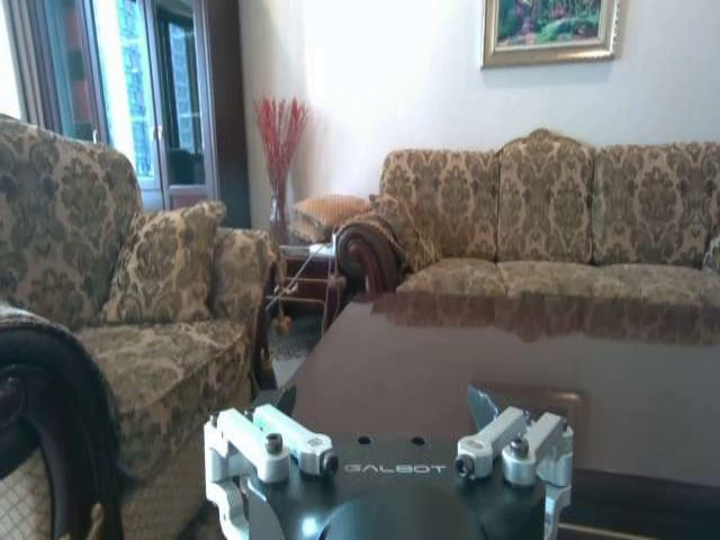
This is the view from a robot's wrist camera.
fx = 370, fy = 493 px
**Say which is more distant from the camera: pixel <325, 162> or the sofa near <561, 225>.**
pixel <325, 162>

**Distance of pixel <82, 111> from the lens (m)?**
approximately 2.89 metres

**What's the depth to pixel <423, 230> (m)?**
approximately 2.15 metres

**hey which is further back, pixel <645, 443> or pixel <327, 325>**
pixel <327, 325>

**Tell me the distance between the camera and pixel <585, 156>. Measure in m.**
approximately 2.18 metres

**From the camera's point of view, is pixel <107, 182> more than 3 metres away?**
no

